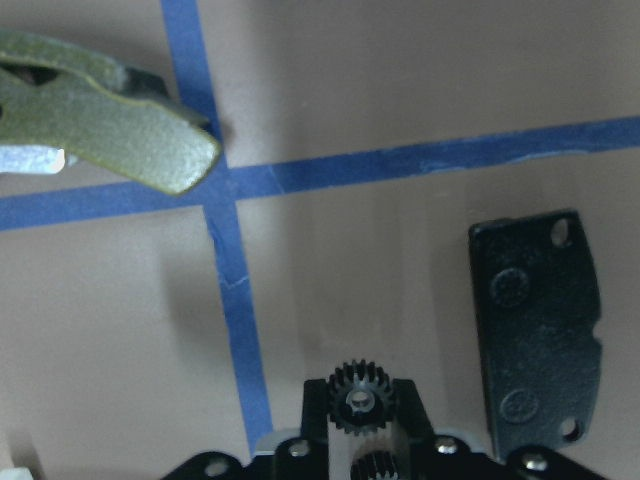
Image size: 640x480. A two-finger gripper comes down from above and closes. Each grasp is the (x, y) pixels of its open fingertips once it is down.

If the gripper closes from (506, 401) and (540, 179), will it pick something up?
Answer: No

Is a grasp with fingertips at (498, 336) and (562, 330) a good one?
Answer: No

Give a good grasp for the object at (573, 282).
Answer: [[439, 343], [618, 323]]

